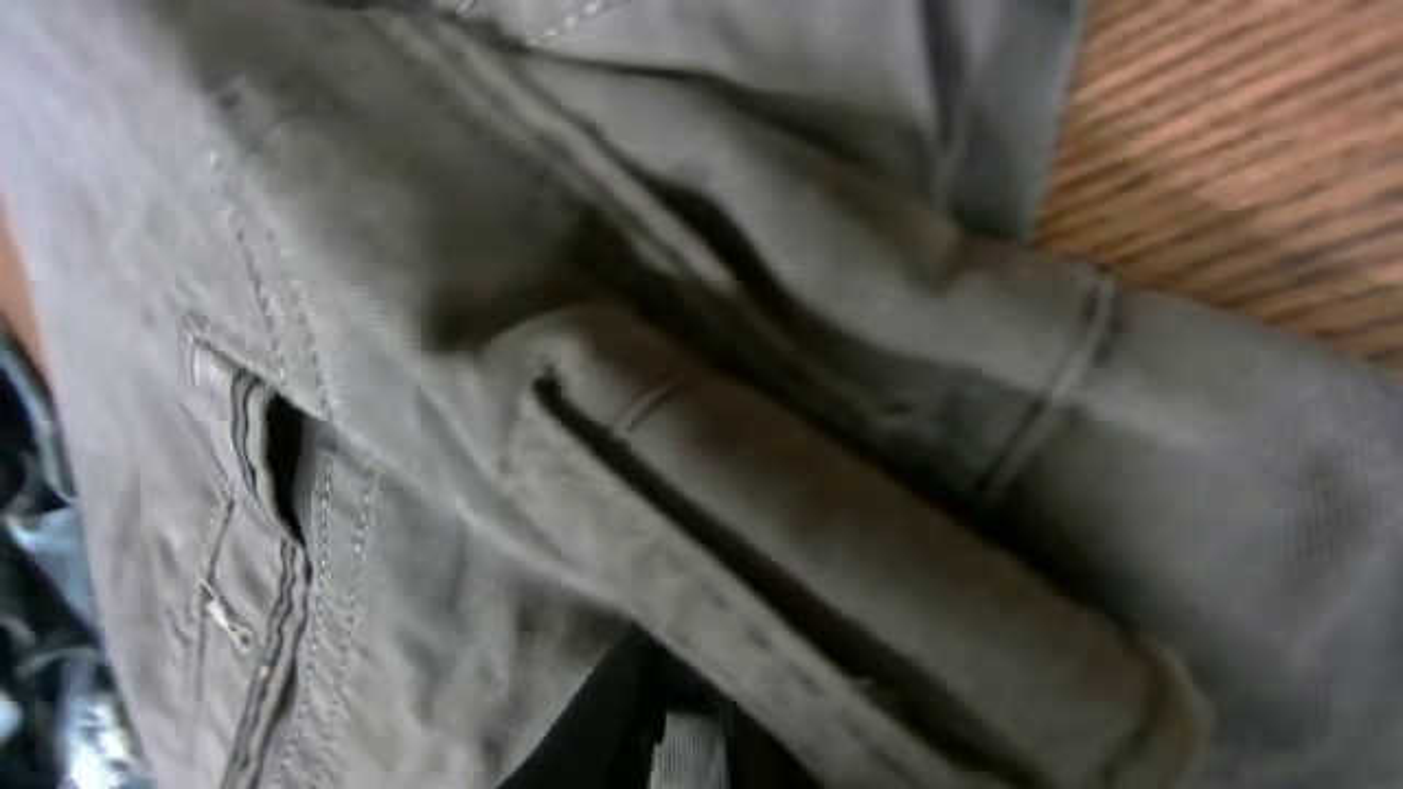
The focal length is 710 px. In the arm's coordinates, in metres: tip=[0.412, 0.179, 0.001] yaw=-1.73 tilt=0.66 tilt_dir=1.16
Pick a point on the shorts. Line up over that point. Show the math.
Shorts: pixel (724, 375)
Where the gripper would land: (753, 604)
Gap right in the image ≈ -0.004 m
Gap up in the image ≈ 0.035 m
Image right, in the arm's axes = (cos(yaw), sin(yaw)) = (cos(-1.73), sin(-1.73)) = (-0.159, -0.987)
Image up, in the arm's axes = (-sin(yaw), cos(yaw)) = (0.987, -0.159)
Move = gap right × image right + gap up × image up = -0.004 × (-0.159, -0.987) + 0.035 × (0.987, -0.159) = (0.035, -0.002) m
New position = tip + move = (0.412, 0.179) + (0.035, -0.002) = (0.447, 0.177) m
Length of the move = √(0.035² + (-0.002)²) = 0.035 m
Lined up to begin with (within 0.02 m)? 0.035 ≥ 0.02, so no
